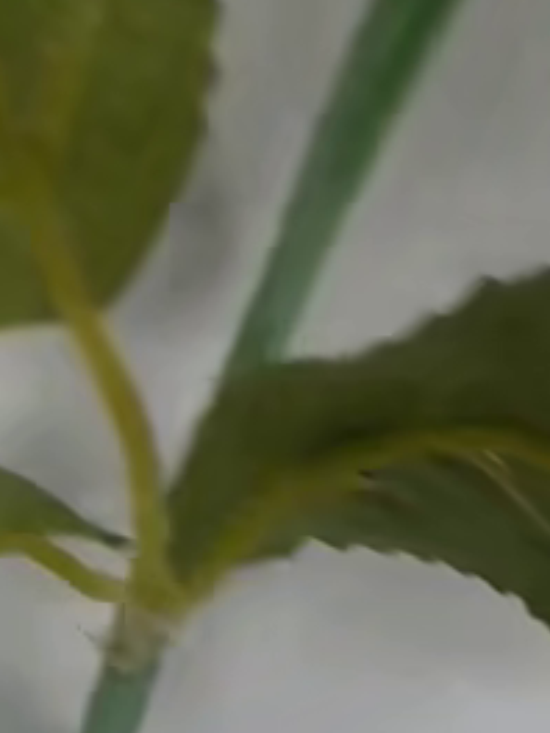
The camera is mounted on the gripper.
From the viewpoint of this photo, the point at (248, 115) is 4 inches away.
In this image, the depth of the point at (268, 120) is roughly 4 inches.
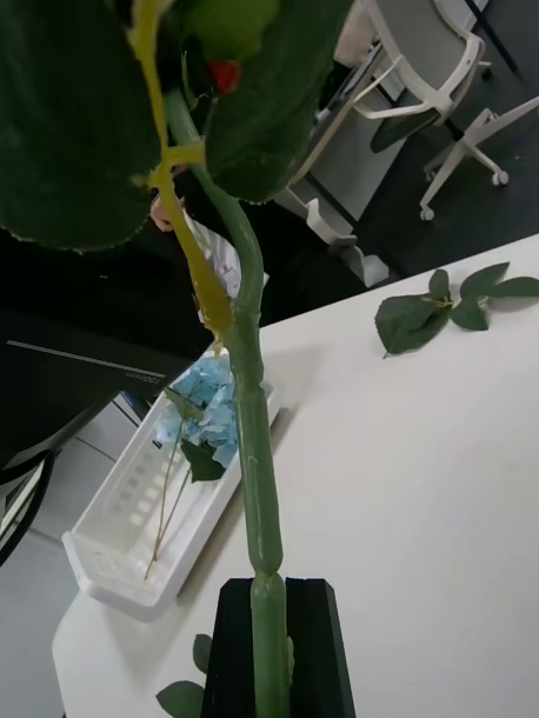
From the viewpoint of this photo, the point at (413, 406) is 19 inches away.
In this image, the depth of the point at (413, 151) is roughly 125 inches.
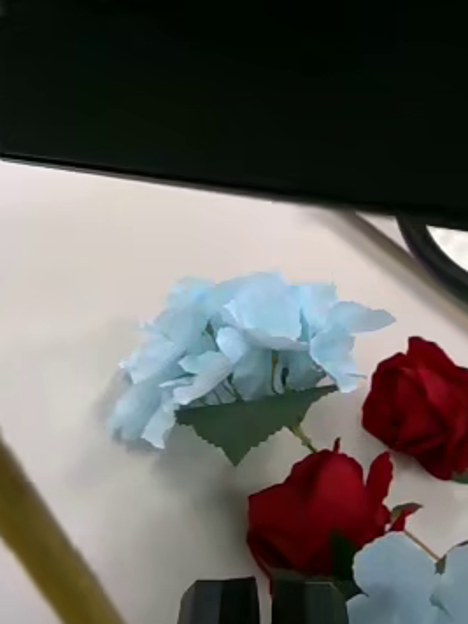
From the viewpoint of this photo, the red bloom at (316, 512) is 13 inches away.
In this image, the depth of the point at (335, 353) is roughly 14 inches.
